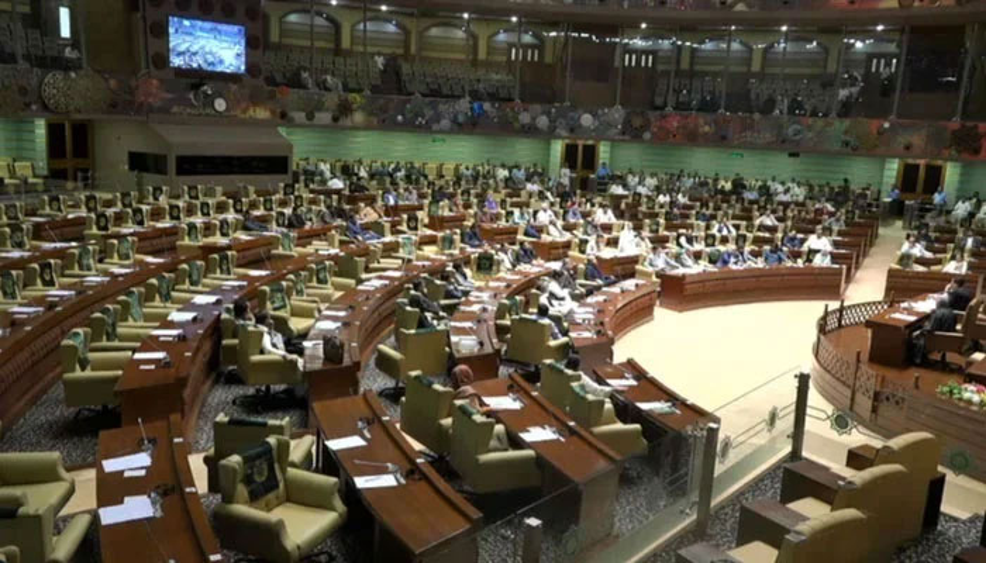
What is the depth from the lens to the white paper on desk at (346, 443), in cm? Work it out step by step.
Opposite edges: (326, 446), (365, 440)
True span across the line of sight ≈ 30.1 cm
Span in pixels = sqrt((365 - 326)^2 + (446 - 440)^2) = 39 px
Focal length ≈ 820 px
Distance from the camera = focal length * true span / span in pixels = 820 * 30.1 / 39 = 632.9 cm
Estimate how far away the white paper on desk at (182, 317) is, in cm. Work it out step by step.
Opposite edges: (167, 316), (197, 316)
True span across the line of sight ≈ 34.8 cm
Span in pixels = 197 - 167 = 30 px
Distance from the camera = focal length * true span / span in pixels = 820 * 34.8 / 30 = 951.2 cm
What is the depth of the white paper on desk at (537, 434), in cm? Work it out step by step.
Opposite edges: (519, 435), (557, 432)
True span across the line of sight ≈ 32.9 cm
Span in pixels = sqrt((557 - 519)^2 + (435 - 432)^2) = 38 px
Distance from the camera = focal length * true span / span in pixels = 820 * 32.9 / 38 = 709.9 cm
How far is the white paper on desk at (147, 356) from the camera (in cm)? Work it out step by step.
Opposite edges: (132, 356), (168, 356)
True span across the line of sight ≈ 35.6 cm
Span in pixels = 168 - 132 = 36 px
Distance from the camera = focal length * true span / span in pixels = 820 * 35.6 / 36 = 810.9 cm
